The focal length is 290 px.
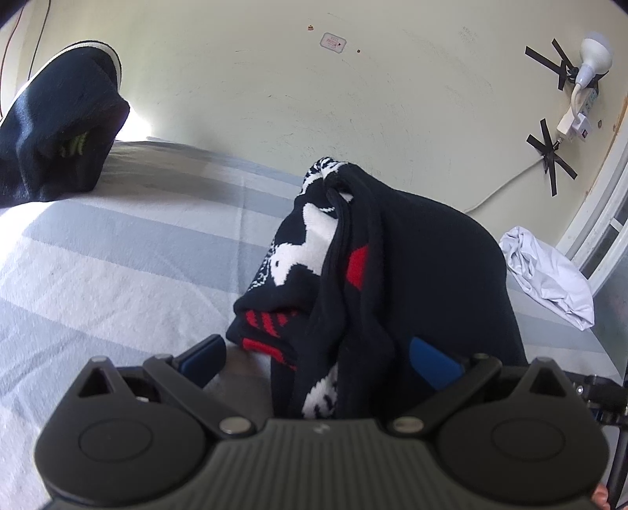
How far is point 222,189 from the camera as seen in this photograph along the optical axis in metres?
0.304

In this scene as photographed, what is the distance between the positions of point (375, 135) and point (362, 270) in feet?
1.172

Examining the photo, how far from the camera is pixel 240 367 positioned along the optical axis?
0.147 meters

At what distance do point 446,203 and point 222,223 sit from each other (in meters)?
0.429

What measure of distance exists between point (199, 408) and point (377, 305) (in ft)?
0.319

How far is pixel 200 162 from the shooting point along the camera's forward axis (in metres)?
0.345

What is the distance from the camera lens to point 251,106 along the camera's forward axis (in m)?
0.372

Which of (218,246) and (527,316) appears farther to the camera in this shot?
(527,316)

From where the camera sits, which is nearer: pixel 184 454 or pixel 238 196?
pixel 184 454

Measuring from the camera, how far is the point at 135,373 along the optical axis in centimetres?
8.0

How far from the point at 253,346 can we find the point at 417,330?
0.278 ft

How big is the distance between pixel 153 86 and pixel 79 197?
0.243m

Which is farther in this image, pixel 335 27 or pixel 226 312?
pixel 335 27

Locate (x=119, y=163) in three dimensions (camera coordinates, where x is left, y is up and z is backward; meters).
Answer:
(0.238, 0.125, -0.270)

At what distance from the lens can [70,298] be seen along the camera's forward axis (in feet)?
0.420

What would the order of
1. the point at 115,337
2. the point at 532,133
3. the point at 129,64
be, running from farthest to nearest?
1. the point at 532,133
2. the point at 129,64
3. the point at 115,337

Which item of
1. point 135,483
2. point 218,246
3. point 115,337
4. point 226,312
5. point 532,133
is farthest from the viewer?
point 532,133

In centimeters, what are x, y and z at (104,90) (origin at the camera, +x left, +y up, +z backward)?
(18.0, 15.0, -15.9)

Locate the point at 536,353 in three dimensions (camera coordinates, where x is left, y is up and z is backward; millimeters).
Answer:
(-257, -100, -265)

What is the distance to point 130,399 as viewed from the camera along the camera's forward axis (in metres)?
0.061

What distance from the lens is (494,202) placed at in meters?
0.519

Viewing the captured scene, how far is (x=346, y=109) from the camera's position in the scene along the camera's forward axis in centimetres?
39.1

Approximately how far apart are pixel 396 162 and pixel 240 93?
0.272 m
